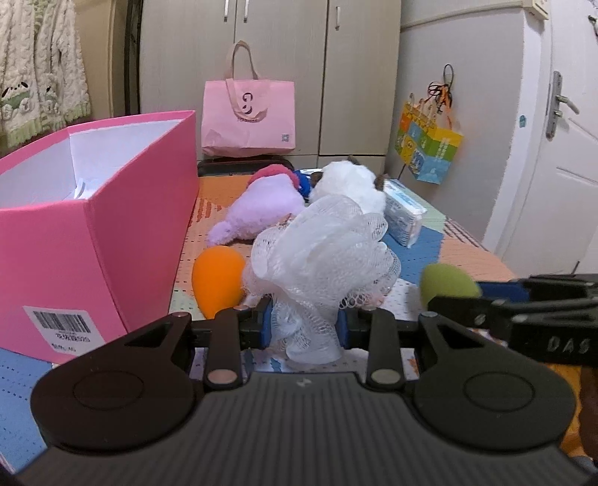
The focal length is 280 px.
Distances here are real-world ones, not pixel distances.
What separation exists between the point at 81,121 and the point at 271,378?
1258mm

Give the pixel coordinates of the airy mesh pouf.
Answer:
[321,258]

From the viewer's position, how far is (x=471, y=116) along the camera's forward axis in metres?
0.71

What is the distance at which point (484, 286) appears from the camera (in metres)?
0.17

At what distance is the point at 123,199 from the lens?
0.12 meters

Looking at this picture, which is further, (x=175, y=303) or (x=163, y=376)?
(x=175, y=303)

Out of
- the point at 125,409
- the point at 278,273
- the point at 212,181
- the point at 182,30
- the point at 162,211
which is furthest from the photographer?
the point at 182,30

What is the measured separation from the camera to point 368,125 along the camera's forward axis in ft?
3.75

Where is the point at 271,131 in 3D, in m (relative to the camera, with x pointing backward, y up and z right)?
(-0.889, 0.331, -0.103)

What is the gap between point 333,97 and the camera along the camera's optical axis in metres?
1.04

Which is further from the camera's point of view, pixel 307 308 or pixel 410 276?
pixel 410 276

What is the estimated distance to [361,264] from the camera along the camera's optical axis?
0.376 feet

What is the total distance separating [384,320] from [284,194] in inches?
7.47

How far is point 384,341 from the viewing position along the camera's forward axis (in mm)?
77

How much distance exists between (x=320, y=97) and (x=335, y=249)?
105.9 cm

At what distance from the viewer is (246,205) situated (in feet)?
0.83

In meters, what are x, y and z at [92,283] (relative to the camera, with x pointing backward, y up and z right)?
(-0.093, -0.023, -0.090)

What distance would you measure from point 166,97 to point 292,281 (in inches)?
39.74
